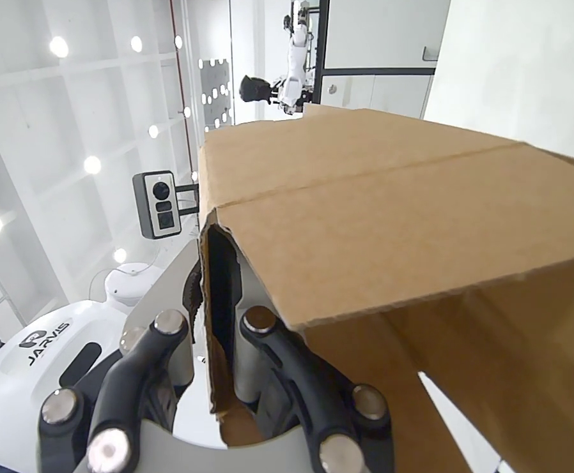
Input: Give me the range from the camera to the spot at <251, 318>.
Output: 3.3 in
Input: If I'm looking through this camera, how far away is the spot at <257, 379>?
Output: 3.3 in
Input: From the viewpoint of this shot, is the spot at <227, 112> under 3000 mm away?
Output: no
